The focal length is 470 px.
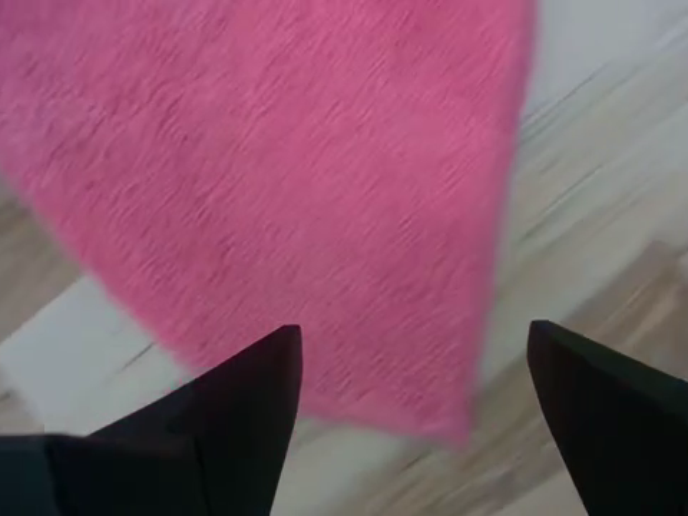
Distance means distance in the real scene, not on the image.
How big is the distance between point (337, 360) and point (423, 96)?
0.076 meters

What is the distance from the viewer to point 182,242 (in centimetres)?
13.2

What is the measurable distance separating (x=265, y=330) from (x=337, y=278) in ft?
0.083

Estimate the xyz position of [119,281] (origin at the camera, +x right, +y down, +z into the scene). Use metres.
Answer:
(-0.063, 0.007, 0.135)

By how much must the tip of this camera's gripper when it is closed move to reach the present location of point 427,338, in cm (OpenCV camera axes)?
(0.7, 0.3, 2.1)

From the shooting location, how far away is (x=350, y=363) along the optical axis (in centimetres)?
13.2

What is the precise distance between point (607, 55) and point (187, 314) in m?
0.135

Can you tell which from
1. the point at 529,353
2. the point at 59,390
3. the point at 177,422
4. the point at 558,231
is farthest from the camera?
the point at 59,390

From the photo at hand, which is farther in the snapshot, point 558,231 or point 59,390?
point 59,390

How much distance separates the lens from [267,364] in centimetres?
8.2

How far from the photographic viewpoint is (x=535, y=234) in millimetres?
125

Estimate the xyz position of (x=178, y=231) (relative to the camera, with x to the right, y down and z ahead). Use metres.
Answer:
(-0.046, -0.007, 0.132)

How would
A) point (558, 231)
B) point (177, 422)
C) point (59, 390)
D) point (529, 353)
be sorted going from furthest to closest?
point (59, 390) > point (558, 231) > point (529, 353) > point (177, 422)

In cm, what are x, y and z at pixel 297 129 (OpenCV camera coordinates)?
(-1.2, -3.5, 12.6)

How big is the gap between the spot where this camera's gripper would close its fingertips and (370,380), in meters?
0.029

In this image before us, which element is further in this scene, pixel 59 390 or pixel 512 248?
pixel 59 390

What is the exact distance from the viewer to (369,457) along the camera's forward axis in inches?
5.38

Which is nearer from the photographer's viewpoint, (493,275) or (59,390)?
(493,275)

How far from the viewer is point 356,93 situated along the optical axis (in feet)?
0.405

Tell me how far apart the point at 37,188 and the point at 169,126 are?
41mm

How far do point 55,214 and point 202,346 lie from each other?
55 millimetres

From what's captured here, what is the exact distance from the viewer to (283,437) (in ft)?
0.297

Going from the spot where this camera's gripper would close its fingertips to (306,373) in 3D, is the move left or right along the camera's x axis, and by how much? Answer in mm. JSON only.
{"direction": "left", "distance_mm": 27}

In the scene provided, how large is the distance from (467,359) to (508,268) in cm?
2.8

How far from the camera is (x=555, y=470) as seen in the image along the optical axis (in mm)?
129

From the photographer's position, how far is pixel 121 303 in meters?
0.140

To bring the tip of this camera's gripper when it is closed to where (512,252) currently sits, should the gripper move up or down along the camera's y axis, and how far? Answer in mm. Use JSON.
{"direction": "up", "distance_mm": 21}
